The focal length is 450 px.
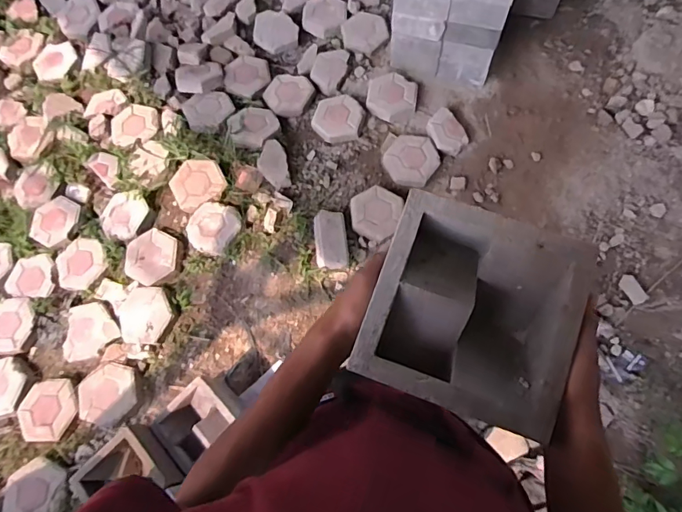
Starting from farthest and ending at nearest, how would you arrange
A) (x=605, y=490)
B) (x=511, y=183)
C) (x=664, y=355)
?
(x=511, y=183) → (x=664, y=355) → (x=605, y=490)

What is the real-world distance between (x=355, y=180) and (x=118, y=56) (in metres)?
1.20

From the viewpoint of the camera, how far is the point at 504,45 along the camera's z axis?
1980mm

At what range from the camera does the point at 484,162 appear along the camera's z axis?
71.97 inches

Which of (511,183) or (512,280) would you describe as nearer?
(512,280)

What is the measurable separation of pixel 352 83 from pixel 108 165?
1063 millimetres

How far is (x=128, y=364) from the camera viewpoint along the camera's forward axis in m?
1.55

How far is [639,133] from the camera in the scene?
1765 millimetres

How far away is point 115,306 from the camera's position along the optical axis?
63.29 inches

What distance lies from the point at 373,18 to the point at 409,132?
1.946ft

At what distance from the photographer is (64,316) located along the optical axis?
163.1 centimetres

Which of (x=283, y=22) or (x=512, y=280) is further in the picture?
(x=283, y=22)

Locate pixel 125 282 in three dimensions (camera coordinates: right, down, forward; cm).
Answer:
(-79.5, 10.0, 167.3)

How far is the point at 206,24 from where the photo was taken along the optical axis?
6.815 feet

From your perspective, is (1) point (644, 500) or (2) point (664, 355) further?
(2) point (664, 355)

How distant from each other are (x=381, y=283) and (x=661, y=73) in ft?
6.51

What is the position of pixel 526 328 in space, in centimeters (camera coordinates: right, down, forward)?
(20.2, 7.9, 49.3)

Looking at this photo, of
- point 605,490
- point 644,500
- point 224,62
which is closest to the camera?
point 605,490

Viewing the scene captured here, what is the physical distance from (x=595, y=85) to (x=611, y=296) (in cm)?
88.3

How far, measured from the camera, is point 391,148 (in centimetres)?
182.7

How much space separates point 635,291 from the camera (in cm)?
159.7

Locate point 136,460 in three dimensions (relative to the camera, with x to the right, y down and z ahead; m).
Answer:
(-0.554, 0.553, 1.230)

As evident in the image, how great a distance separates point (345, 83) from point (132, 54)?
0.94m
